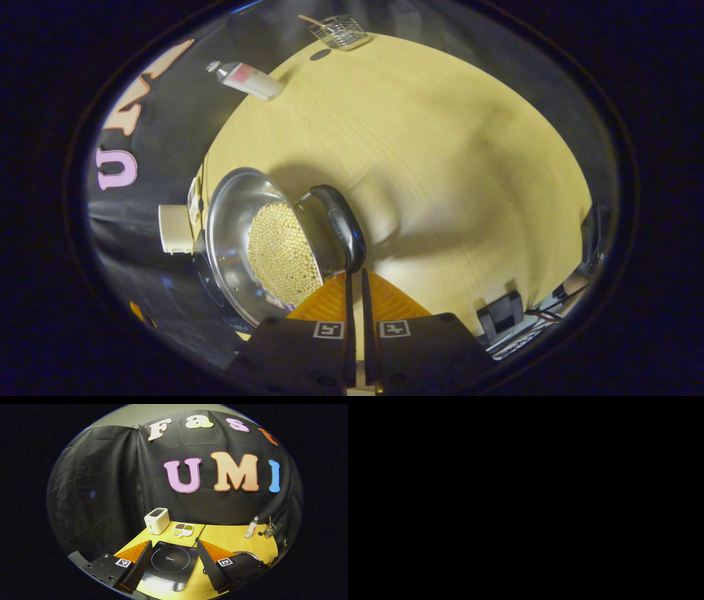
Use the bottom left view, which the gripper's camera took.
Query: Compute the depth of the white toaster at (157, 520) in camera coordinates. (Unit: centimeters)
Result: About 58.9 centimeters.
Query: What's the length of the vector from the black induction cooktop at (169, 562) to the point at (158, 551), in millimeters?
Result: It's about 104 millimeters.
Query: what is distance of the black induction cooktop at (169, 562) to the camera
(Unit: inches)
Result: Around 13.3 inches.
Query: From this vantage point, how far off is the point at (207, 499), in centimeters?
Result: Around 63.7 centimeters.
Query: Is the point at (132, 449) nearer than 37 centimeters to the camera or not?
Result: No
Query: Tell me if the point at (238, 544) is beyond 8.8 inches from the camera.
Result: Yes
